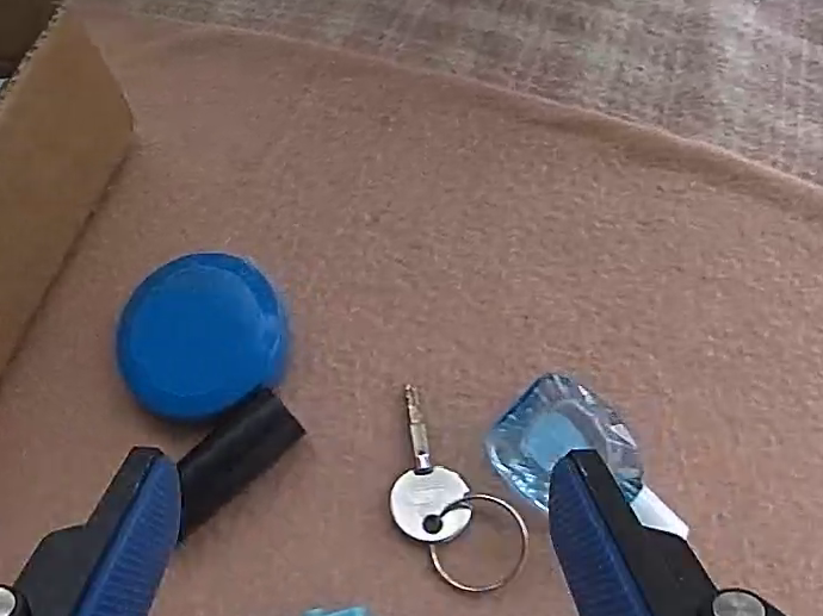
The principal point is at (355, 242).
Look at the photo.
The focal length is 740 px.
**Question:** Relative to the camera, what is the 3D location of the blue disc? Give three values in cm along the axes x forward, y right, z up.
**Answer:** 19.9, -4.4, -1.7

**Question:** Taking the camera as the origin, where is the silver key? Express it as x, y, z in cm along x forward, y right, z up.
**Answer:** 18.2, 1.5, -5.7

